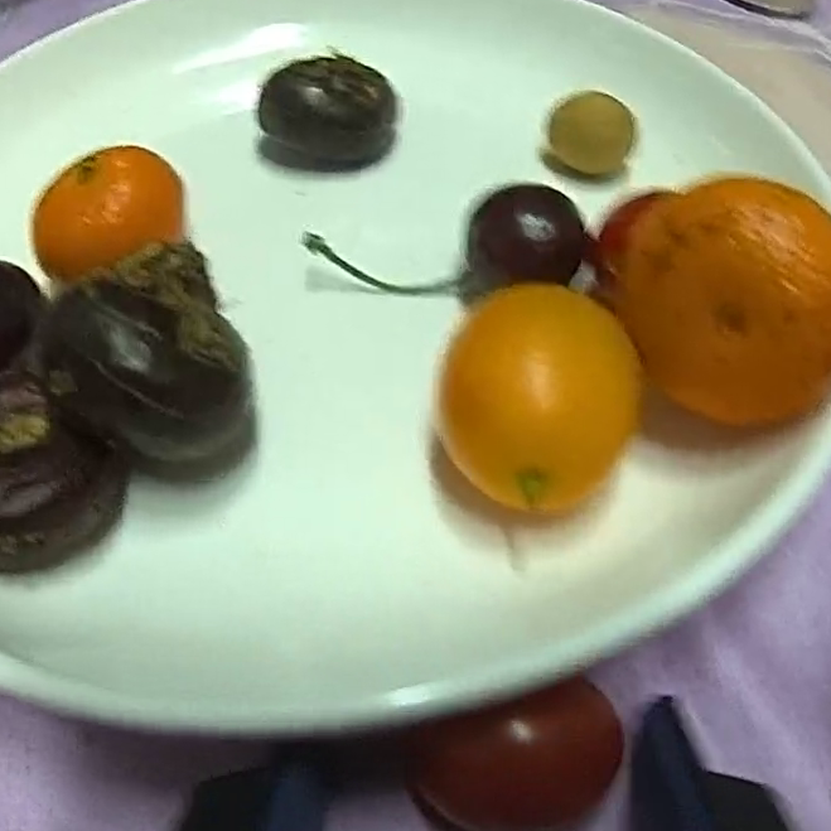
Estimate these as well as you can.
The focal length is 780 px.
Report the point-to-point distance between the mandarin located at column 120, row 199 and the tangerine located at column 541, row 376. Use millimeters. Leave out the unit. 102
What would you say the width of the tangerine located at column 541, row 376 is in millimeters? Leave out the unit. 33
Say which is nearer to the lens: the mandarin located at column 120, row 199 or the tangerine located at column 541, row 376. tangerine
what is distance of the white plate located at column 324, row 586 to the camera
Use millimeters. Leave out the unit. 132
